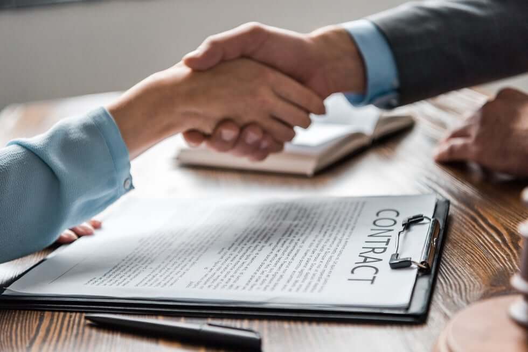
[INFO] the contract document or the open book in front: The contract document.
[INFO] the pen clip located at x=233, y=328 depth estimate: 0.64 m.
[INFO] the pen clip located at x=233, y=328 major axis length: 0.04 m.
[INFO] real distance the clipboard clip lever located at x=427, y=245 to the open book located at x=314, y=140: 0.33 m.
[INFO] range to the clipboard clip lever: 0.72 m.
